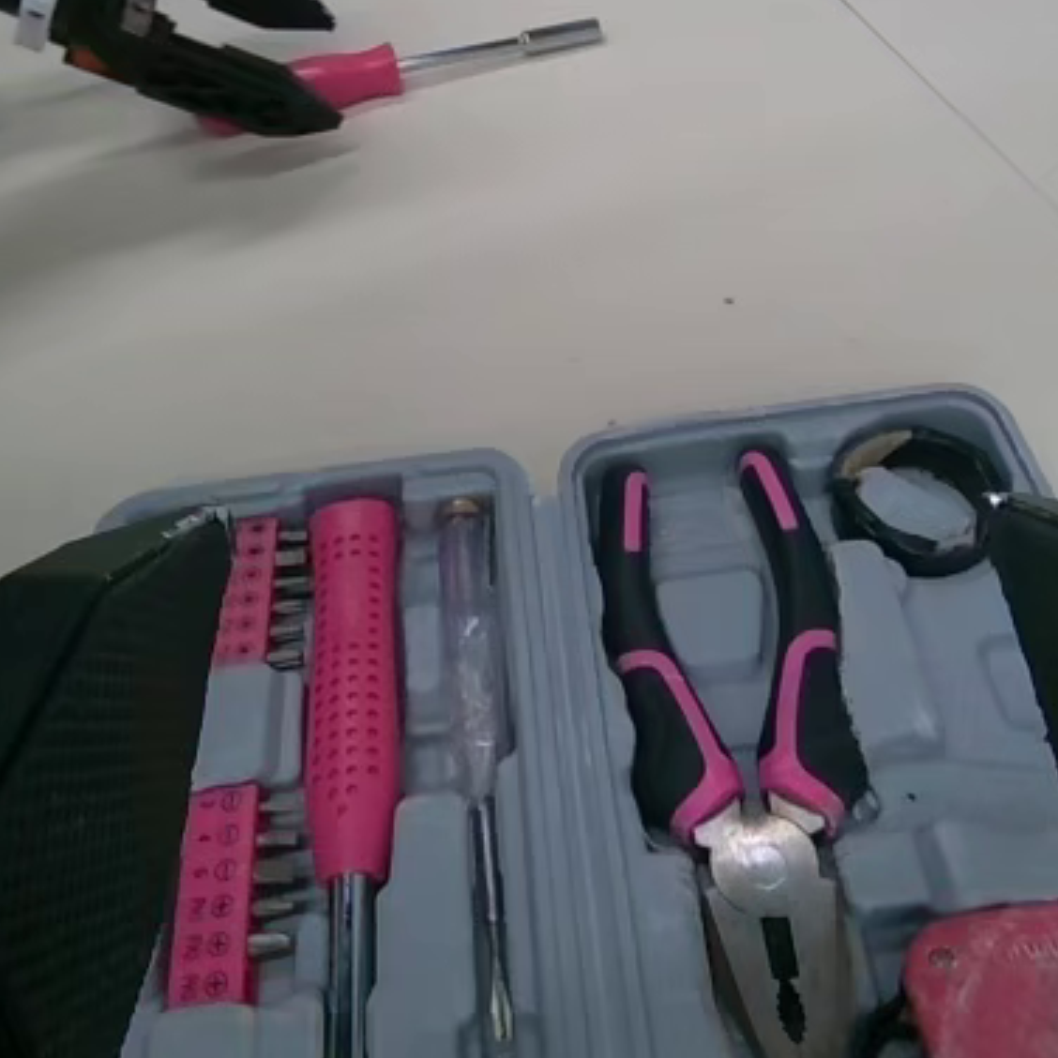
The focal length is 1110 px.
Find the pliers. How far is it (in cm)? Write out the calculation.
Position in the image: (766, 890)
Endpoints: (636, 796), (861, 757)
Span in the image = sqrt((861 - 636)^2 + (796 - 757)^2) = 228 px
True span: about 5.0 cm
Depth = focal length * true span / span in the image = 1110 * 5.0 / 228 = 24.3 cm
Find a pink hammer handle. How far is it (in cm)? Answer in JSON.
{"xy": [355, 538], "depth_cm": 29.9}
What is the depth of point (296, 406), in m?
0.364
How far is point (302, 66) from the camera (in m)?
0.462
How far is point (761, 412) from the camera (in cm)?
32.1
